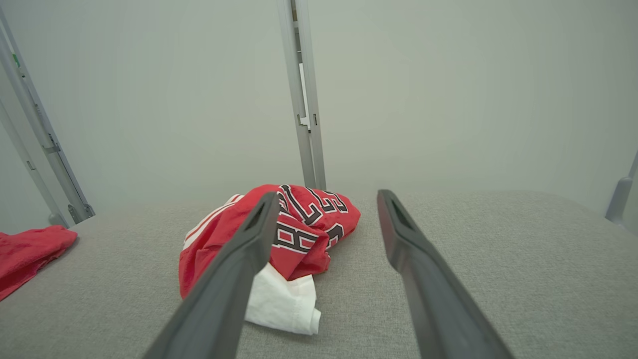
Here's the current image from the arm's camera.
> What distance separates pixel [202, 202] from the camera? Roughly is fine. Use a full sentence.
From the viewpoint of this photo, pixel [202, 202] is 0.56 m away.
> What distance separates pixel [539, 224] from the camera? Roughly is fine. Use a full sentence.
From the viewpoint of this photo, pixel [539, 224] is 0.36 m away.
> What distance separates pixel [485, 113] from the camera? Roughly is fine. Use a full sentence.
From the viewpoint of this photo, pixel [485, 113] is 0.69 m away.
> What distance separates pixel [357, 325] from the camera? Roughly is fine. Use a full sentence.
From the viewpoint of this photo, pixel [357, 325] is 0.24 m away.
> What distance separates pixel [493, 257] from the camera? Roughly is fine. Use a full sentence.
From the viewpoint of this photo, pixel [493, 257] is 0.30 m away.
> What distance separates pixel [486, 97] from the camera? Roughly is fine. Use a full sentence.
From the viewpoint of this photo, pixel [486, 97] is 0.68 m away.
